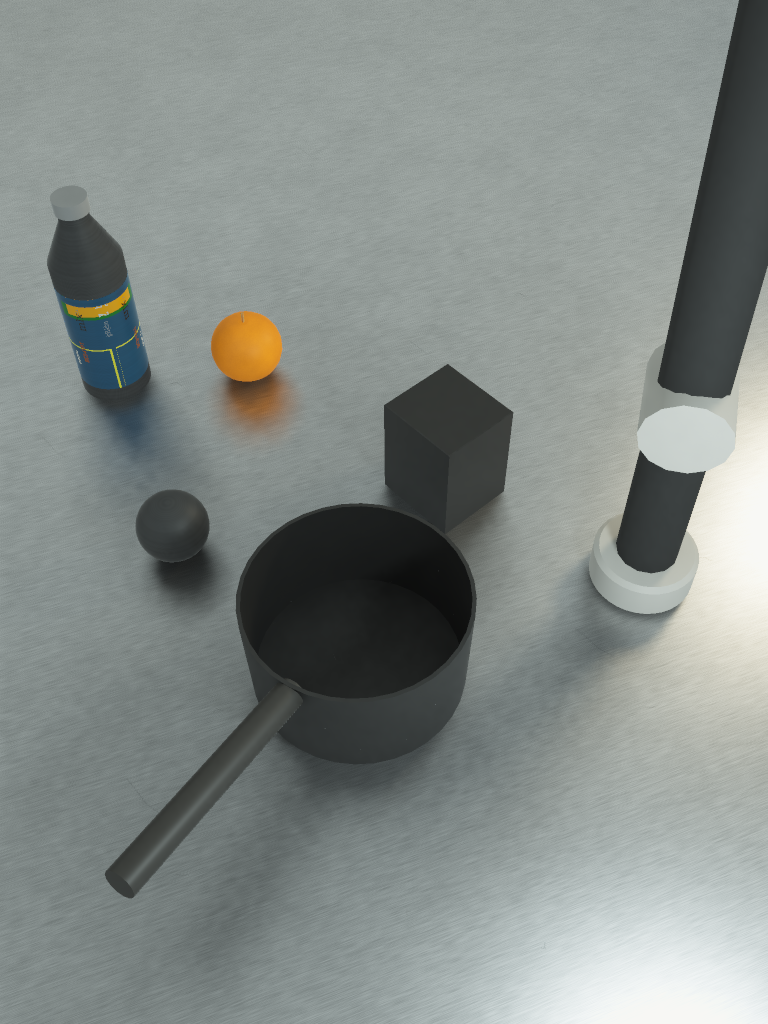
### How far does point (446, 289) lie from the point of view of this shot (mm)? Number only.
1132

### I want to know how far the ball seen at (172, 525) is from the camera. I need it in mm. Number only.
872

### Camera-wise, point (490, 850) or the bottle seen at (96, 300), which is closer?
point (490, 850)

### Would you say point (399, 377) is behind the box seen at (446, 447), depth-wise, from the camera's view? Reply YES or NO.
YES

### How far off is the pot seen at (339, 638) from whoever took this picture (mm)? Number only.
862

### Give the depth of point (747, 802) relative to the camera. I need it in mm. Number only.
778

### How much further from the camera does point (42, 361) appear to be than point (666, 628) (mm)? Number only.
198

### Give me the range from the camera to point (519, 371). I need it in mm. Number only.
1055

